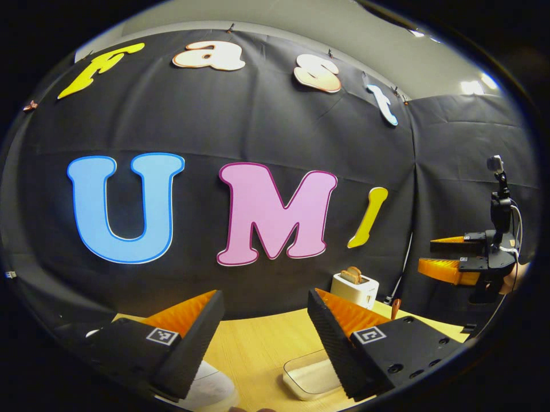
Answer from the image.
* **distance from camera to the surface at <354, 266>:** 25.6 in
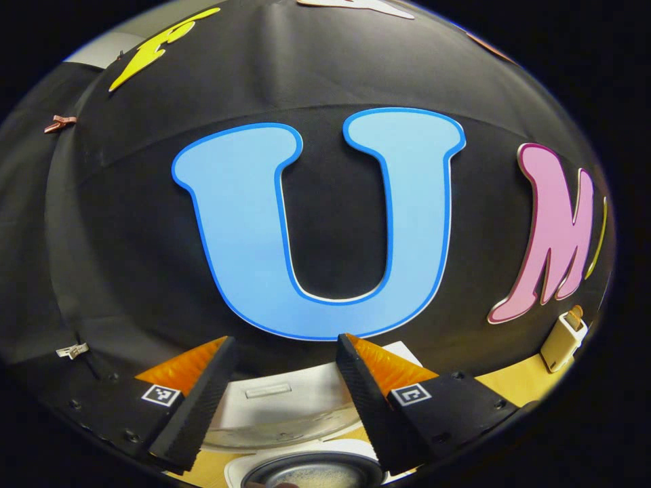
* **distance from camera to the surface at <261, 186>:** 8.5 in
